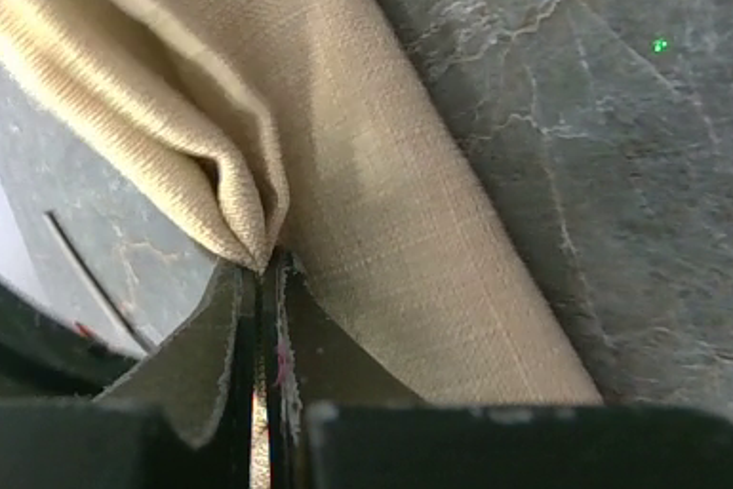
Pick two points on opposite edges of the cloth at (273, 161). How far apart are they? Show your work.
Real size ≈ 5.0 cm
Edges: (196, 239), (395, 40)
Size in pixels = √((395 - 196)² + (239 - 40)²) = 281 px
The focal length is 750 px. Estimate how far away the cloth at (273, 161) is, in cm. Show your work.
Depth = focal length × real size / size in pixels = 750 × 5.0 / 281 = 13.3 cm
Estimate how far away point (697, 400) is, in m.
0.114
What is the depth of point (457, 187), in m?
0.130
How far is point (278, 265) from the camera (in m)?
0.130
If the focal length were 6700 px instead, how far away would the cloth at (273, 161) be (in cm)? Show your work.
Depth = focal length × real size / size in pixels = 6700 × 5.0 / 281 = 119.2 cm
